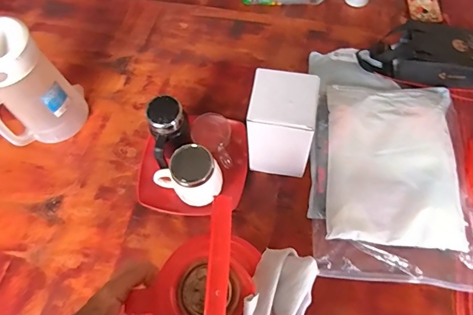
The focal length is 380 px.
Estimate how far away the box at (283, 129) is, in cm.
69.8
